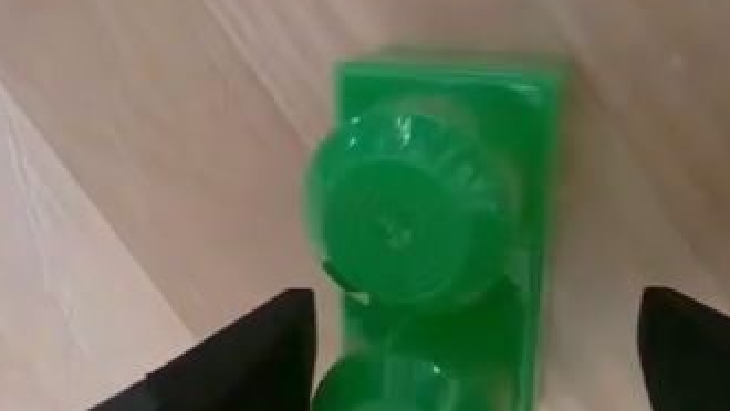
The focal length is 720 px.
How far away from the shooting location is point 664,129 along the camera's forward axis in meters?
0.107

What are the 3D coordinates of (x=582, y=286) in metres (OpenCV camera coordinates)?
(0.037, 0.014, 0.120)

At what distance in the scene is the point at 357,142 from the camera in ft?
0.283

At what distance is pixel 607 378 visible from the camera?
0.124 metres

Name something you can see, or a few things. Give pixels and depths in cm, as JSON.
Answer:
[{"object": "green block", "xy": [434, 272], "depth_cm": 8.6}]

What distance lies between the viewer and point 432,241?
8.5 centimetres

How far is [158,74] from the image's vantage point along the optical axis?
0.137 metres

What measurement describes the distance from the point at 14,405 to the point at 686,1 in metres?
0.174

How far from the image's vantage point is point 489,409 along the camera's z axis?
9.2 centimetres

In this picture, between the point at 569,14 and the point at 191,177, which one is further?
the point at 191,177

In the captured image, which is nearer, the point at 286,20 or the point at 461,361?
the point at 461,361

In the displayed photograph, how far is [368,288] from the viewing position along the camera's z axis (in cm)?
9.0

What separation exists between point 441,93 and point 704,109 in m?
0.041

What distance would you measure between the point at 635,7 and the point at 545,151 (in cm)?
2.7

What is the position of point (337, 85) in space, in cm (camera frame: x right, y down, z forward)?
(-0.4, -1.8, 10.7)

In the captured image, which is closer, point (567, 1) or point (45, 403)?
point (567, 1)

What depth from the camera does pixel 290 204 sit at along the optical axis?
135mm

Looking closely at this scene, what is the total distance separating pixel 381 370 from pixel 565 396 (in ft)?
0.167
